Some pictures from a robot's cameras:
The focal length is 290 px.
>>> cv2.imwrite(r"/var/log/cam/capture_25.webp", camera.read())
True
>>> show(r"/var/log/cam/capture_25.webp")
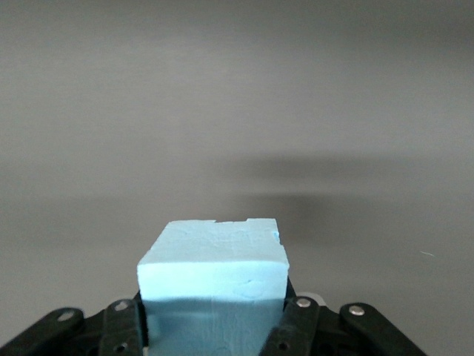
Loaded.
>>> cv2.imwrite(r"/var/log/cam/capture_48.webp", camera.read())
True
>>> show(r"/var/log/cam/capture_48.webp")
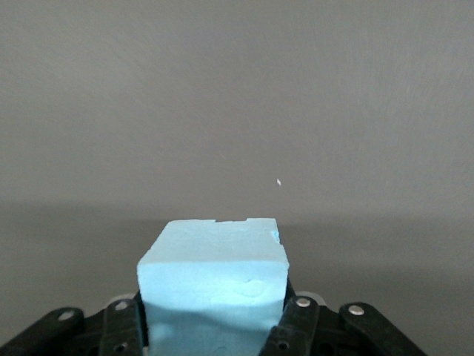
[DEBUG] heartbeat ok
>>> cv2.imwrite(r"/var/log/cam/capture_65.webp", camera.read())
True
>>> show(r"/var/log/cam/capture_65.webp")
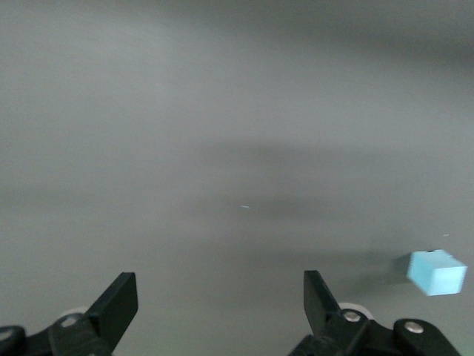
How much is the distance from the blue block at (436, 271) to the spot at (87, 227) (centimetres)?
The distance of the blue block at (436, 271) from the spot at (87, 227) is about 62.1 centimetres.
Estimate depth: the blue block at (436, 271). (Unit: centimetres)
The blue block at (436, 271) sits 51.8 centimetres from the camera.
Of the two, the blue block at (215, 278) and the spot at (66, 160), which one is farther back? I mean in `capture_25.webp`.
Between the blue block at (215, 278) and the spot at (66, 160), the one lying at greater depth is the spot at (66, 160).
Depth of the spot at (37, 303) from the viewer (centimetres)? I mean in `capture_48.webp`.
The camera sees the spot at (37, 303) at a depth of 28.1 centimetres.
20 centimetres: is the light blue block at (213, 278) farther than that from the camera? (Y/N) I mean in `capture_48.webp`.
N.
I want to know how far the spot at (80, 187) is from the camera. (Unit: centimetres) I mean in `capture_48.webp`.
The distance from the camera to the spot at (80, 187) is 26.5 centimetres.
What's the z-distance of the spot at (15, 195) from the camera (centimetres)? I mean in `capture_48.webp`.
The photo places the spot at (15, 195) at a depth of 26.7 centimetres.
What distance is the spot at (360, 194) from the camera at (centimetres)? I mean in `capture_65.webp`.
The estimated depth of the spot at (360, 194) from the camera is 51.2 centimetres.
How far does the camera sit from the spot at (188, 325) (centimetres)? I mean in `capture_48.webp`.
The camera depth at the spot at (188, 325) is 12.0 centimetres.
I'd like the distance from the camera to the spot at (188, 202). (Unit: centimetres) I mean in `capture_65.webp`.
The spot at (188, 202) lies at roughly 48.2 centimetres from the camera.
